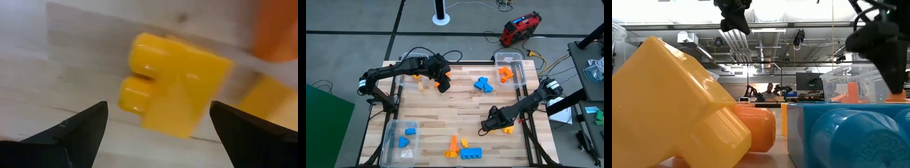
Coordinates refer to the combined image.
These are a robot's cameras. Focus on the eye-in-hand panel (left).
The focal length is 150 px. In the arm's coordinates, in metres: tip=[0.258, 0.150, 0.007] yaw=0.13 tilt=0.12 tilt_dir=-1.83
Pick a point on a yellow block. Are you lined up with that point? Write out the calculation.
Yellow block: at (174, 97)
Where the gripper would land: (162, 108)
Offset right in the picture ~ 0.007 m
Offset up in the picture ~ 0.014 m
Picture right, in the arm's axes = (cos(yaw), sin(yaw)) = (cos(0.13), sin(0.13)) = (0.992, 0.130)
Picture up, in the arm's axes = (-sin(yaw), cos(yaw)) = (-0.130, 0.992)
Move = offset right * picture right + offset up * picture up = 0.007 * (0.992, 0.130) + 0.014 * (-0.130, 0.992) = (0.005, 0.015) m
Target = tip + move = (0.258, 0.150) + (0.005, 0.015) = (0.263, 0.165) m
Length of the move = sqrt(0.005**2 + 0.015**2) = 0.016 m
Lined up (within 0.02 m)? 0.016 < 0.02, so yes
